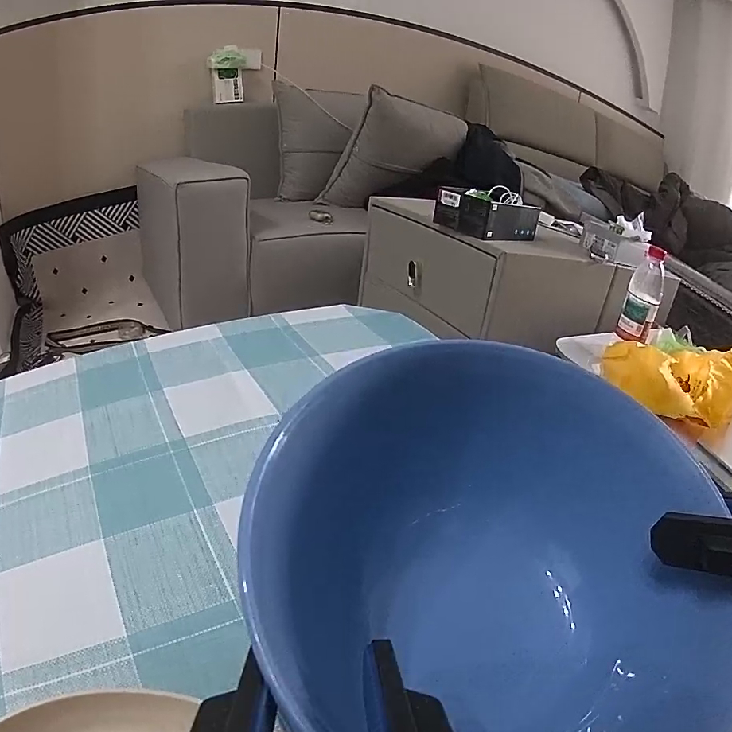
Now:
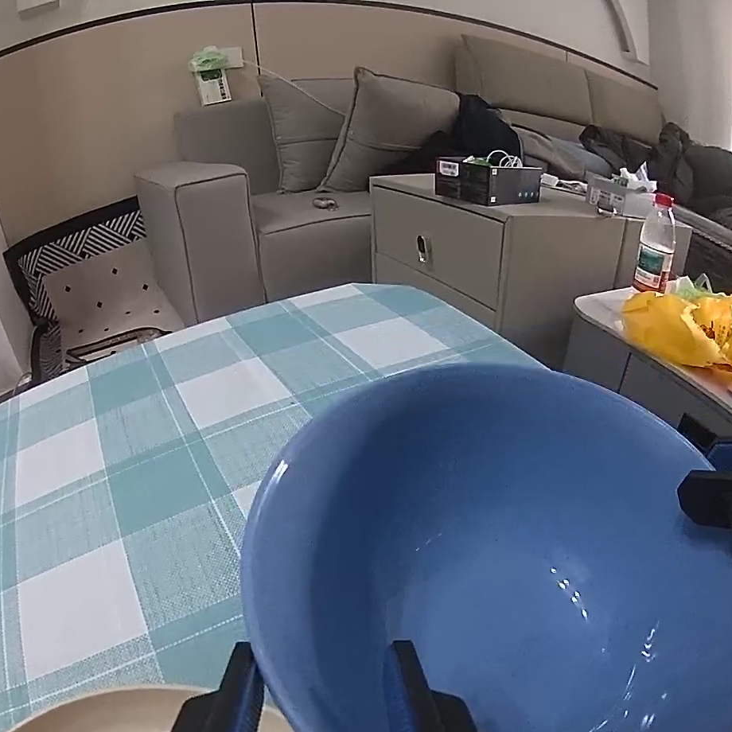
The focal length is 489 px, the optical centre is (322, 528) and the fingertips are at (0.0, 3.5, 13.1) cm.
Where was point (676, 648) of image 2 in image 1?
[644, 677]
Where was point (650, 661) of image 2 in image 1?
[618, 684]
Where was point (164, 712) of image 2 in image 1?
[145, 716]
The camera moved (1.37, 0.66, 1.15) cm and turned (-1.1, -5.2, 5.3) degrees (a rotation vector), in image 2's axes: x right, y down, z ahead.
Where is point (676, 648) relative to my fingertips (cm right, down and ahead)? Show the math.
Same point in image 1: (644, 677)
Lens distortion: too large to triangulate
Estimated depth ≈ 13.6 cm
Right of the camera ≈ 12.5 cm
Down from the camera ≈ 4.3 cm
Offset = (right, down, depth) − fingertips = (12.5, 4.3, 13.6) − (0.0, 3.5, 13.1) = (12.5, 0.8, 0.5) cm
If I closed now, would that point be between the fingertips? no
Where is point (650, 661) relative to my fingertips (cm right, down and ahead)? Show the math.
Same point in image 1: (618, 684)
Lens distortion: too large to triangulate
Estimated depth ≈ 14.5 cm
Right of the camera ≈ 12.0 cm
Down from the camera ≈ 4.9 cm
Offset = (right, down, depth) − fingertips = (12.0, 4.9, 14.5) − (0.0, 3.5, 13.1) = (12.0, 1.4, 1.4) cm
If I closed now, would that point be between the fingertips? no
